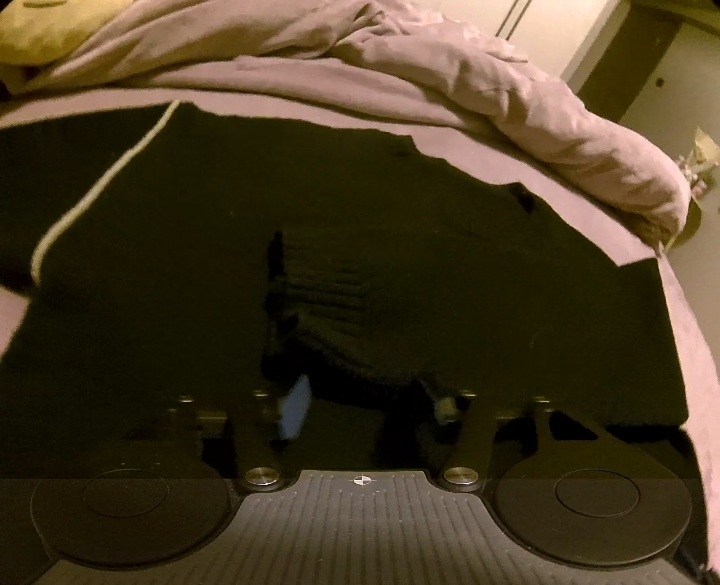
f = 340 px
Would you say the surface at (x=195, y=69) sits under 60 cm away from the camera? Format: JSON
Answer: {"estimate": true}
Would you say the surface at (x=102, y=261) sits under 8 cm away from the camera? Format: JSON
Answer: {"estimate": false}
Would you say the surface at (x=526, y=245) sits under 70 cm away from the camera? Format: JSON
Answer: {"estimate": true}
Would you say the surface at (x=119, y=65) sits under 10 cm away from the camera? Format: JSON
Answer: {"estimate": false}
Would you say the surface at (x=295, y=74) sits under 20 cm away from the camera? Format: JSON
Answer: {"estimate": false}
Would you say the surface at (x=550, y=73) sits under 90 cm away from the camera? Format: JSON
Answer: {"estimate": false}
